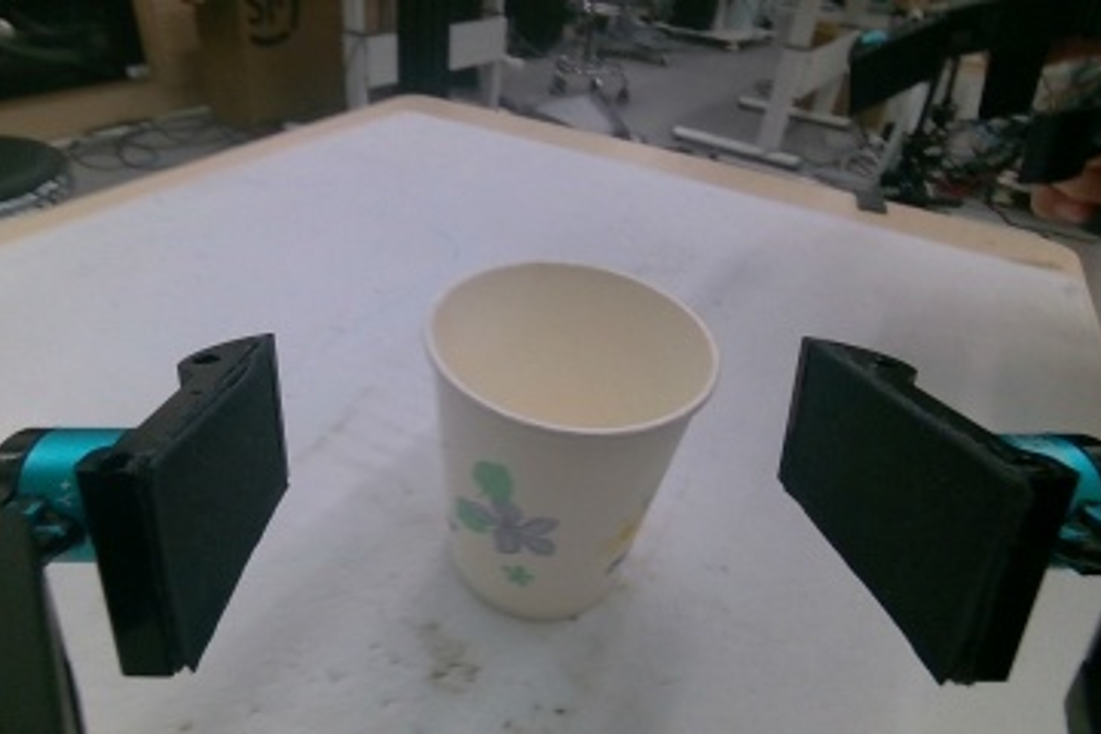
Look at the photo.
Input: What length does the cup near (570, 353) have?
Output: It's 9.7 cm long.
Input: how far away is the cup near (570, 353) from the camera in this shot
Output: Somewhere near 19.5 cm.
Input: Quick check: width of the cup near (570, 353)?
Output: It's about 5.9 cm across.
